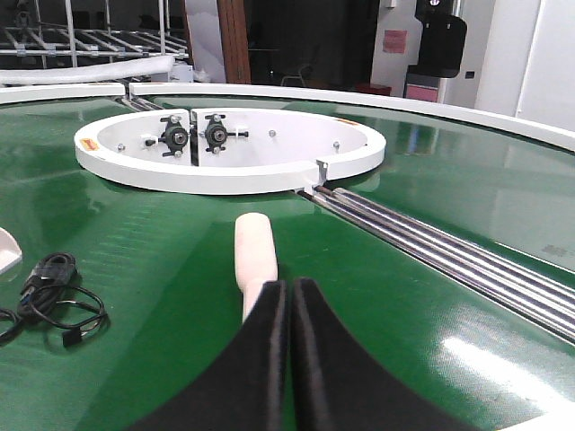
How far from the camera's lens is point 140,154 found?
1.054 meters

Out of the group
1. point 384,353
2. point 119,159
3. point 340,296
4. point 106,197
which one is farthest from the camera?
point 119,159

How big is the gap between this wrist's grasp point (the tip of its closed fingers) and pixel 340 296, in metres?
0.346

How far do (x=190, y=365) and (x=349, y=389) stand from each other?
1.035 ft

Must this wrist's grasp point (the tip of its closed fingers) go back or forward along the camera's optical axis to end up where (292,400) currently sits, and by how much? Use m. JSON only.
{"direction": "forward", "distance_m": 0.206}

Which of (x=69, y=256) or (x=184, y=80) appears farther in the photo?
(x=184, y=80)

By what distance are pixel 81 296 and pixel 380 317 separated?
11.40 inches

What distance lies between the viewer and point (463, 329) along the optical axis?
414 mm

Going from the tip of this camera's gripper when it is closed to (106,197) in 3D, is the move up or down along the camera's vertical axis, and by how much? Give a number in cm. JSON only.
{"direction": "up", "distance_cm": 3.6}

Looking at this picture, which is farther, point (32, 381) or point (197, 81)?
point (197, 81)

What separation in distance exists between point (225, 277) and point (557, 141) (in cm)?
105.5

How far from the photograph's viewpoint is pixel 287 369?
104mm

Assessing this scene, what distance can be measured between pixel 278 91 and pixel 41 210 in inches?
49.29

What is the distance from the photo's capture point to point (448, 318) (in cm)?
43.0

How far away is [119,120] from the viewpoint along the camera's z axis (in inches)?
39.12

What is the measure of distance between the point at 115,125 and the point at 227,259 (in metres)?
0.597

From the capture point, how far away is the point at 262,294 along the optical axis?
0.343ft

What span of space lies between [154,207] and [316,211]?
0.236 meters

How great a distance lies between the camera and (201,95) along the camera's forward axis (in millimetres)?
1704

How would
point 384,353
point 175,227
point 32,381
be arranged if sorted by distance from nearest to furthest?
point 32,381 < point 384,353 < point 175,227

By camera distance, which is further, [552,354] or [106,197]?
[106,197]

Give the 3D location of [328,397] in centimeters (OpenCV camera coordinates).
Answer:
(0.6, 2.9, 6.6)

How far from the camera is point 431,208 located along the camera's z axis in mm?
702

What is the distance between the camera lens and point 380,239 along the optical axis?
0.591 meters

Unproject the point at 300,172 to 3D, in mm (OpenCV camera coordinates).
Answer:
(20, -48, 725)

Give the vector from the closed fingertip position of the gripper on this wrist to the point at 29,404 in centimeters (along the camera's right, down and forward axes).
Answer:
(-18.1, 11.1, 19.1)

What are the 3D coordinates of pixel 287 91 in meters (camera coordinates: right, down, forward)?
(-0.006, -0.436, 1.749)
